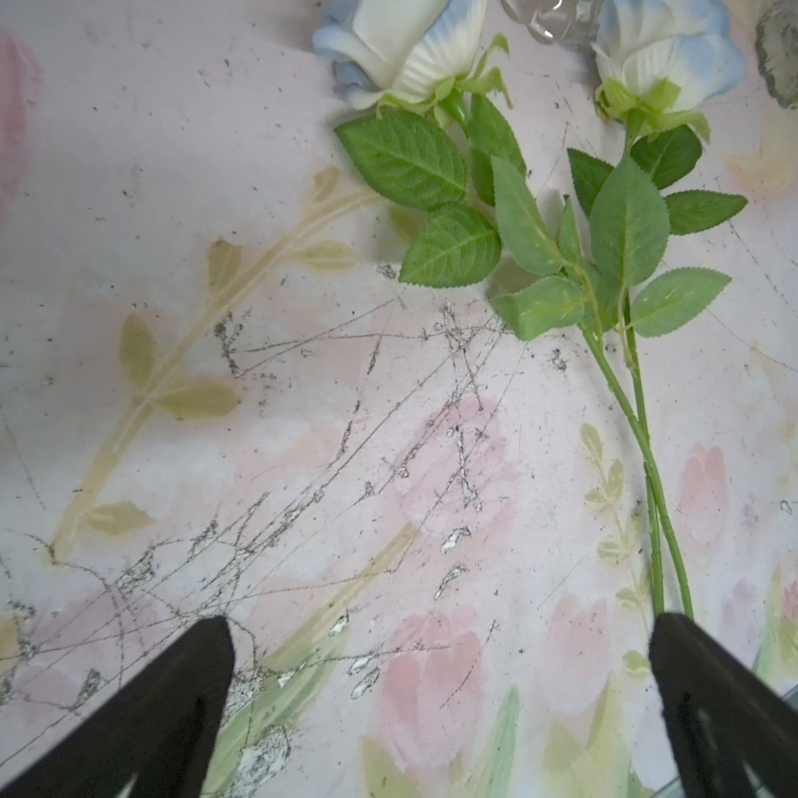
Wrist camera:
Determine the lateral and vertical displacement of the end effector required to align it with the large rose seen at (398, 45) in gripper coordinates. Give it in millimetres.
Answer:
Go 16 millimetres left and 121 millimetres up.
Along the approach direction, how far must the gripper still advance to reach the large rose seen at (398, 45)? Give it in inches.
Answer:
Still 5.9 inches.
